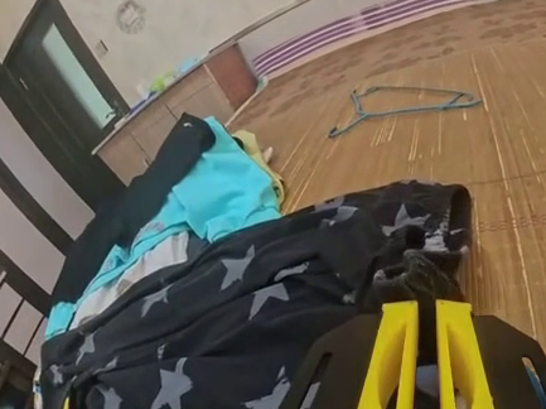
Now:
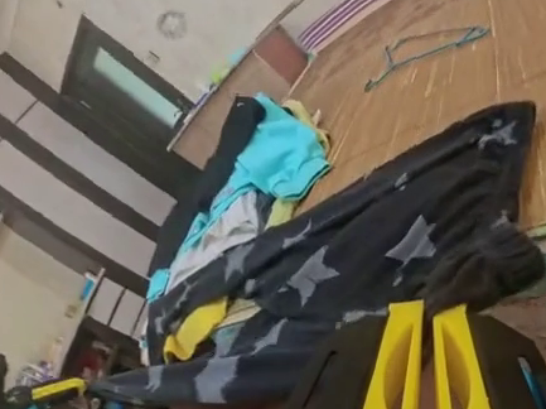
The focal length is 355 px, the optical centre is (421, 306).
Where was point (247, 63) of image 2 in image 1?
[195, 77]
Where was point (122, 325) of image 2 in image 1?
[16, 340]
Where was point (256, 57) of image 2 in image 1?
[206, 72]
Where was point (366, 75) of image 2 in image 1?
[329, 119]
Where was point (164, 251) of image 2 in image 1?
[73, 274]
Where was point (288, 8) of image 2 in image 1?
[249, 27]
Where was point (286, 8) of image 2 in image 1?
[248, 27]
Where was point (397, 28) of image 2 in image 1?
[365, 73]
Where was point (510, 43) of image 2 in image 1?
[509, 121]
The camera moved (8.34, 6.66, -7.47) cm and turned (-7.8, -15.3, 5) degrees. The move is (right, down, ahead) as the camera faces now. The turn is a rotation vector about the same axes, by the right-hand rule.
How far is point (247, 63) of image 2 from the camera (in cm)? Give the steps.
Same point in image 1: (195, 77)
Lens distortion: too large to triangulate
Depth ≈ 145.6 cm
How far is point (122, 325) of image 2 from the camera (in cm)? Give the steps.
Same point in image 1: (16, 340)
Lens distortion: too large to triangulate
Depth ≈ 224.4 cm
